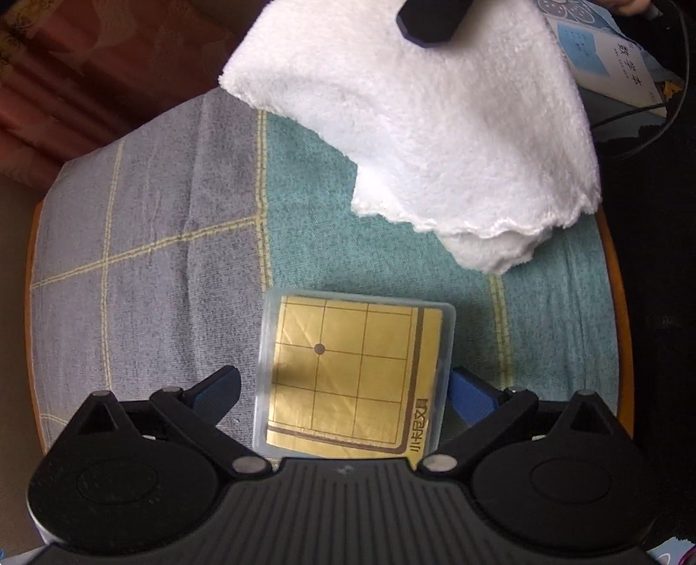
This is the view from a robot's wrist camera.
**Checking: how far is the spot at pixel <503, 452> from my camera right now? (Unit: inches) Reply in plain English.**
The depth is 2.4 in.

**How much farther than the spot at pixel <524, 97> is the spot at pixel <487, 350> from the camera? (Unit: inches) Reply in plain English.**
Estimated 2.9 in.

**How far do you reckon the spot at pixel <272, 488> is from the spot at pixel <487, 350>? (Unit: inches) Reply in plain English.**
Looks like 5.5 in.

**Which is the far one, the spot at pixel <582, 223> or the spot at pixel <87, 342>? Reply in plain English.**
Looks like the spot at pixel <87, 342>.

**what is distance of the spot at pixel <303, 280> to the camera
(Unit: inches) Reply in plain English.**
Its depth is about 7.3 in.

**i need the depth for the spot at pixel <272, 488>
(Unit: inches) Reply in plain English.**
Roughly 2.1 in.

